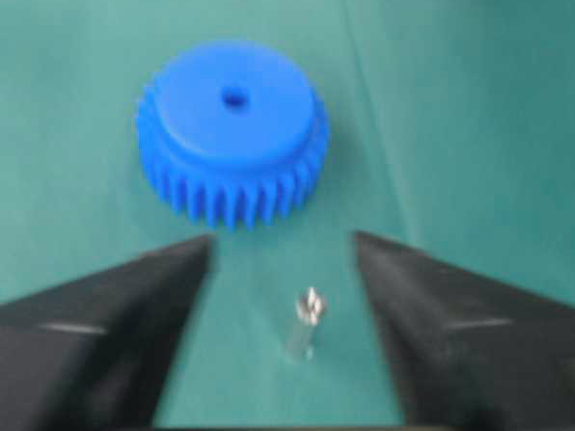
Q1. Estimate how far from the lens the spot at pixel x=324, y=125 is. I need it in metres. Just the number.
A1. 0.287

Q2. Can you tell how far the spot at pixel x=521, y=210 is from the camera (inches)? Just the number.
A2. 11.9

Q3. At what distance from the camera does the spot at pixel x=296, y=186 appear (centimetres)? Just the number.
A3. 27.6

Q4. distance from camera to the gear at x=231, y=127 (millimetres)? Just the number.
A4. 265

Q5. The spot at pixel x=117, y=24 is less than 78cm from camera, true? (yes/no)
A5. yes

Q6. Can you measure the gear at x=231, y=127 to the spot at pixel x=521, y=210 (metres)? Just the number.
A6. 0.145

